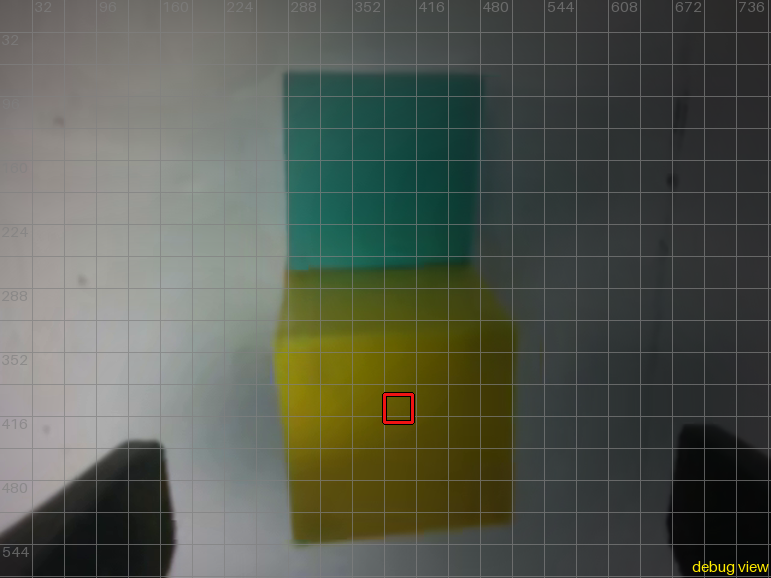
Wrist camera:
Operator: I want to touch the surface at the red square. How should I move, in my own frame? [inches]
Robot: 0.0 inches to the left, 0.2 inches up, 0.5 inches forward
